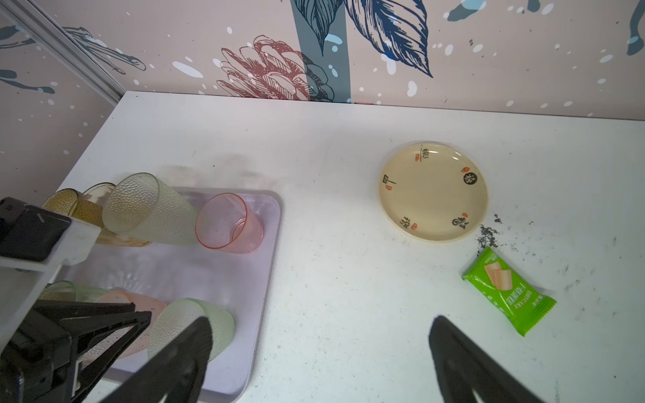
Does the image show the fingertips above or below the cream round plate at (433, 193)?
In the image, the fingertips are below the cream round plate at (433, 193).
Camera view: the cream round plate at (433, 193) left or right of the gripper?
Pretty sure it's right.
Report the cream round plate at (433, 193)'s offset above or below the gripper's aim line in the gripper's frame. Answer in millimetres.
The up/down move of the end effector in its own frame that lines it up with the cream round plate at (433, 193) is 63 mm down.
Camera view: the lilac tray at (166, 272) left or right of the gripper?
Pretty sure it's left.
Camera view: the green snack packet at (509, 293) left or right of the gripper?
Pretty sure it's right.
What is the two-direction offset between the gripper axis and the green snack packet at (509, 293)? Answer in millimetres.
Move the gripper 224 mm right and 127 mm down.
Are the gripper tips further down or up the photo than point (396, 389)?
The gripper tips are further up in the photo.
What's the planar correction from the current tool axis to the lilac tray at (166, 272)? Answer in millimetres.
To line the gripper up with the lilac tray at (166, 272) in its own frame, it should move 249 mm left and 180 mm down.
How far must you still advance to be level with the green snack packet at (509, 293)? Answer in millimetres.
Estimated 127 mm.
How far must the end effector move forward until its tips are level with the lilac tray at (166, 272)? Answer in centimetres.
21.9 cm from the fingertips.
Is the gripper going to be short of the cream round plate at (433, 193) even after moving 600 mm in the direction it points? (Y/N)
N
